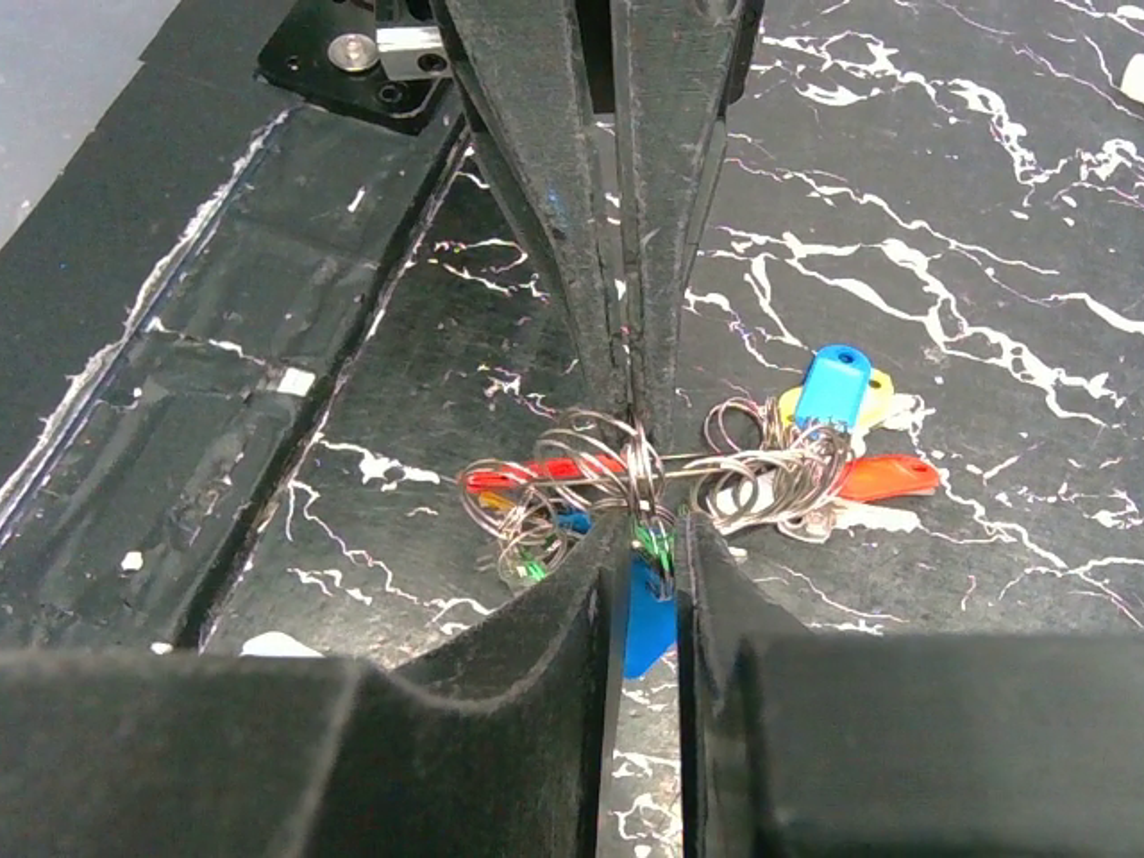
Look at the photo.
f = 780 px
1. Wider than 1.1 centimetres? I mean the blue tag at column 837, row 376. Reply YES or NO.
YES
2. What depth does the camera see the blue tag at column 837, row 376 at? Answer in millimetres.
roughly 285 millimetres
